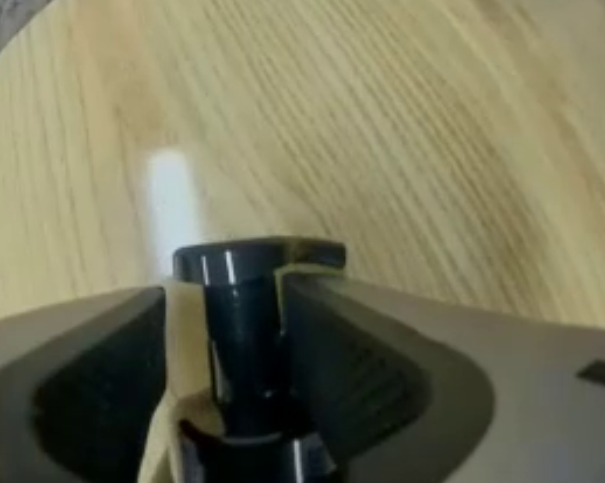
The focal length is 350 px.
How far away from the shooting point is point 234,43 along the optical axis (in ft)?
0.525

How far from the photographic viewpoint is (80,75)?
15.1cm

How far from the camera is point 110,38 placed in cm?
15.3

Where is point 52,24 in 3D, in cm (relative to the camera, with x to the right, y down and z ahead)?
(-15.2, -12.1, 14.9)

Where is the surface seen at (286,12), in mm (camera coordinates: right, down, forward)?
(-5, -123, 164)

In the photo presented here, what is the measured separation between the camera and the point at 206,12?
159 millimetres

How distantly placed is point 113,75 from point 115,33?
0.029 metres

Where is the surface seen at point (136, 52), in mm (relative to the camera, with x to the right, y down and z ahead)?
(-89, -97, 154)

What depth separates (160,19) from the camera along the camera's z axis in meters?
0.156

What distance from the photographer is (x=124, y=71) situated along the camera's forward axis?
0.154 m

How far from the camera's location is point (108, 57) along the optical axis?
6.02 inches

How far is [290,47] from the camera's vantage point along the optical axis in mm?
163

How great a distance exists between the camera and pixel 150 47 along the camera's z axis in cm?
15.5
